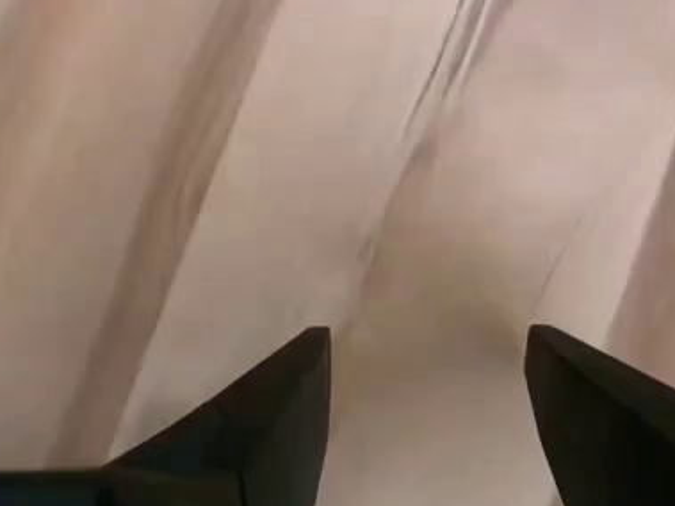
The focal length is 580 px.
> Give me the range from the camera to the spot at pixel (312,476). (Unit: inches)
3.4 inches
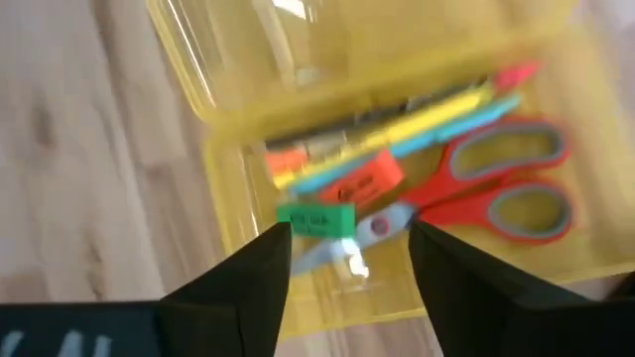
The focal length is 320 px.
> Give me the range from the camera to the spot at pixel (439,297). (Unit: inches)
3.3 inches
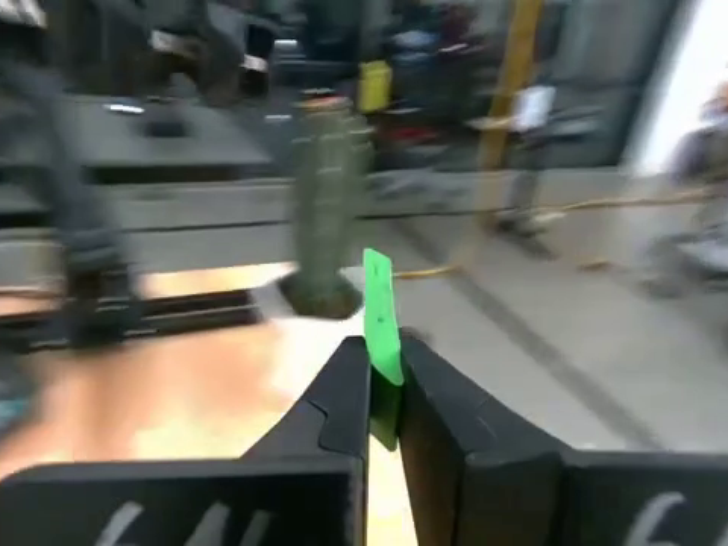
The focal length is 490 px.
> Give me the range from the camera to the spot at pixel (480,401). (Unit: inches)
3.0 inches
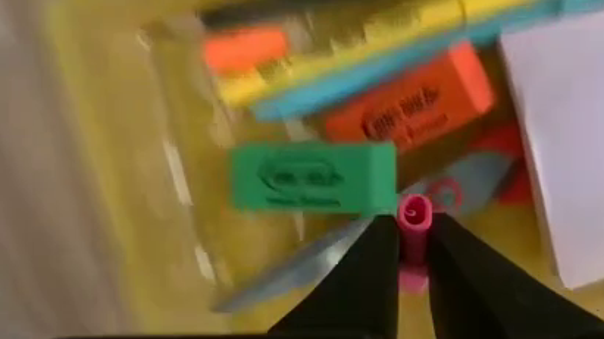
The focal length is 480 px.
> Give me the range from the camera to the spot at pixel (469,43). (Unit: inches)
5.1 inches
